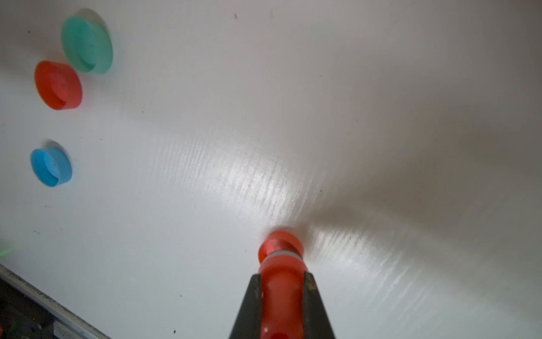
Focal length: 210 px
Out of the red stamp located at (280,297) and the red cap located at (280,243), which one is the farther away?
I think the red cap.

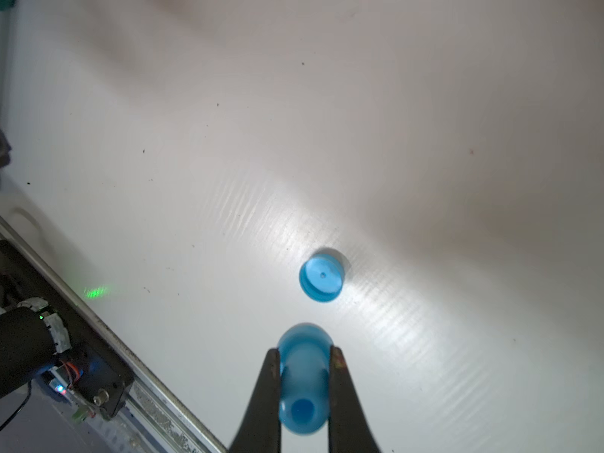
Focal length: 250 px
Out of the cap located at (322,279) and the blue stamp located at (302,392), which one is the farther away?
I think the cap.

